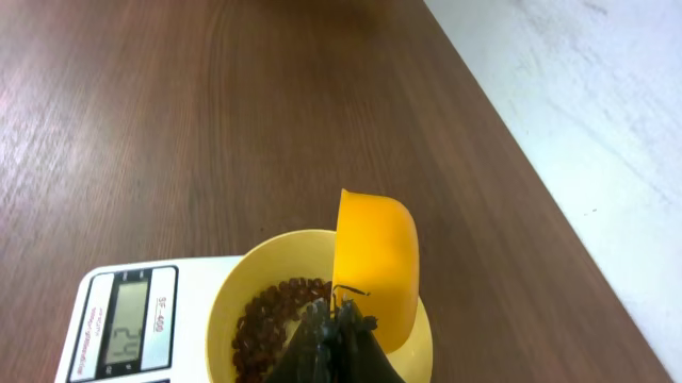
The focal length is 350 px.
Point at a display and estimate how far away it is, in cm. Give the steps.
Pixel: (129, 314)
Opposite edges: (120, 362), (136, 282)
Size in the image = sqrt((136 - 120)^2 + (362 - 282)^2) = 82 px
Actual size ≈ 5.0 cm
Depth = focal length * actual size / size in the image = 350 * 5.0 / 82 = 21.3 cm
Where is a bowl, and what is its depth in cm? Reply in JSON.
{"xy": [294, 254], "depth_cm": 22.1}
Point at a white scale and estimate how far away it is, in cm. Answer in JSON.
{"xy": [135, 335], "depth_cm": 21.4}
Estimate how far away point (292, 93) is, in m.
0.435
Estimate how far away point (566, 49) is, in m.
0.418
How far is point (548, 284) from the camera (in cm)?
34.7
